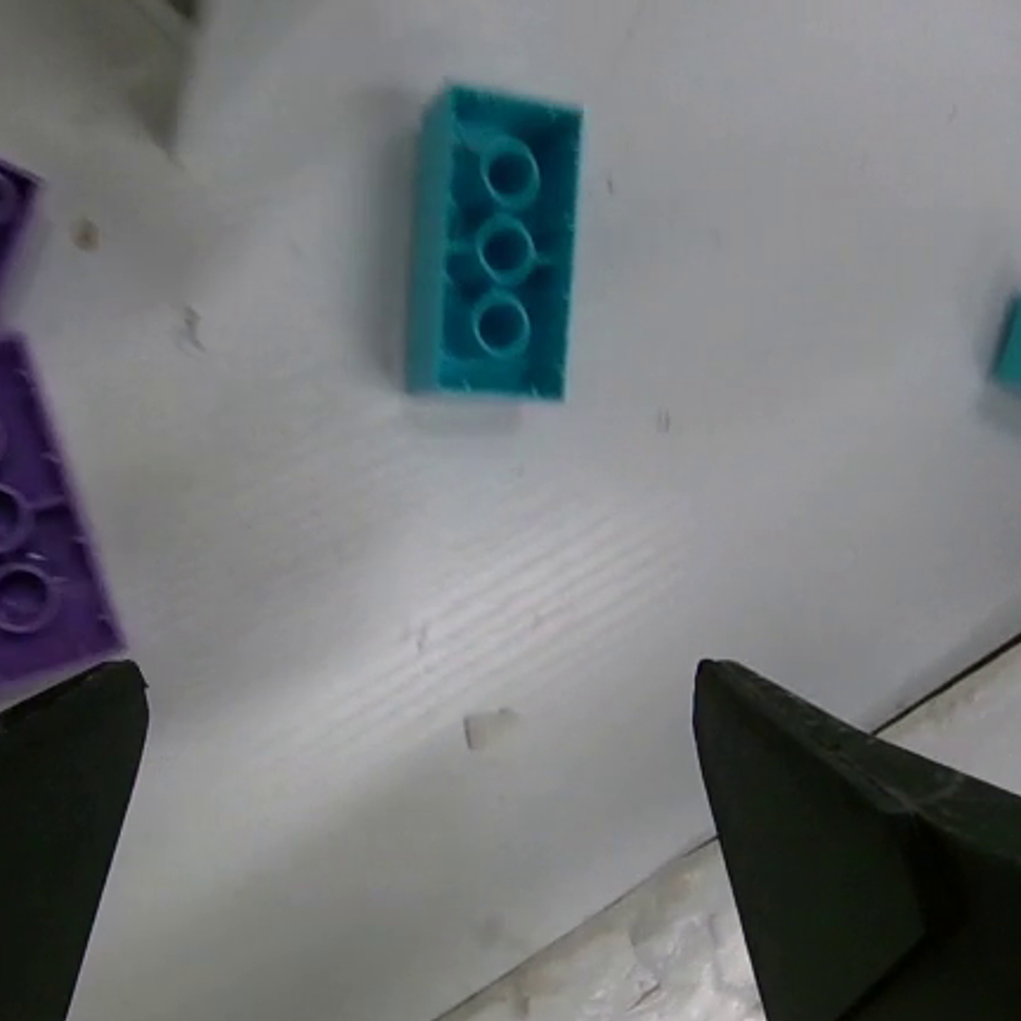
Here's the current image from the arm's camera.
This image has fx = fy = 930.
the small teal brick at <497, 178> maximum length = 0.062 metres
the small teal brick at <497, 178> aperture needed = 0.035 metres
